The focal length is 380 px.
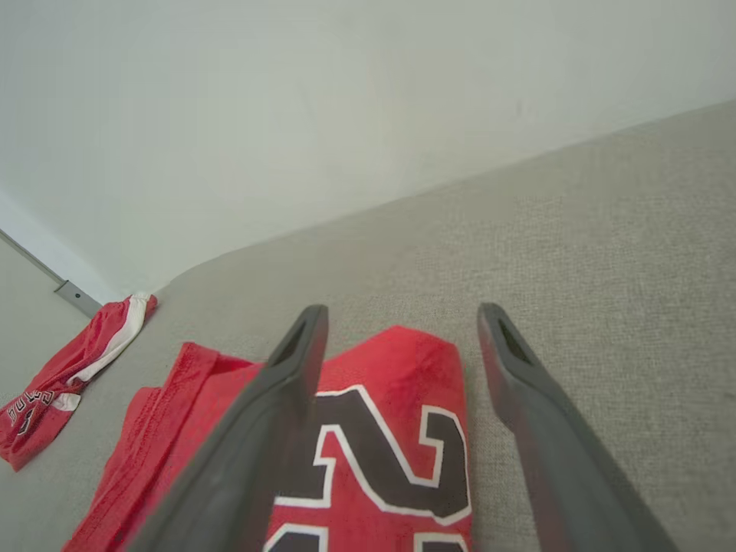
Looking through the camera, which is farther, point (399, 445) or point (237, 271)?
point (237, 271)

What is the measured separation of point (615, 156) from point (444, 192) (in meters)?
0.147

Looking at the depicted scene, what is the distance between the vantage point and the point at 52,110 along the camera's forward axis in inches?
28.35

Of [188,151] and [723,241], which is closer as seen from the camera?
[723,241]

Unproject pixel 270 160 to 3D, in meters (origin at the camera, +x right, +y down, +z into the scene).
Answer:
(-0.153, -0.183, 0.617)

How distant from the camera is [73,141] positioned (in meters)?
0.752

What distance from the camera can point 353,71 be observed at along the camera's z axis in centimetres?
47.6

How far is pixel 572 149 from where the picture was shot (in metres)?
0.295

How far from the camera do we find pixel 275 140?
1.935ft

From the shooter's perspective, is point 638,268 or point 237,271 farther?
point 237,271

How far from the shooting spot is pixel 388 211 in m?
0.384

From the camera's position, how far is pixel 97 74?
62.7 centimetres

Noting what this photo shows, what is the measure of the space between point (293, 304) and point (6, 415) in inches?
13.56

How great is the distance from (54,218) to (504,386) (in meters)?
1.182

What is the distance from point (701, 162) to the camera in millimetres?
200

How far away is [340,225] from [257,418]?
359mm

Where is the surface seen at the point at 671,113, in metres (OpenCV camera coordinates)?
(0.335, -0.181, 0.372)

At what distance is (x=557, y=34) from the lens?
0.369 meters

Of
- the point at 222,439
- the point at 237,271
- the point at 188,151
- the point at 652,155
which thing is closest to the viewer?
the point at 222,439

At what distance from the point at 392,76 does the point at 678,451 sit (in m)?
0.470

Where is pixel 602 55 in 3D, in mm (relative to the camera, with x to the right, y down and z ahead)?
(247, -234, 365)

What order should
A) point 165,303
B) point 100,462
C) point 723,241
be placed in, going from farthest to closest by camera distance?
point 165,303 → point 100,462 → point 723,241

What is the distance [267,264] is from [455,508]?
1.148 ft
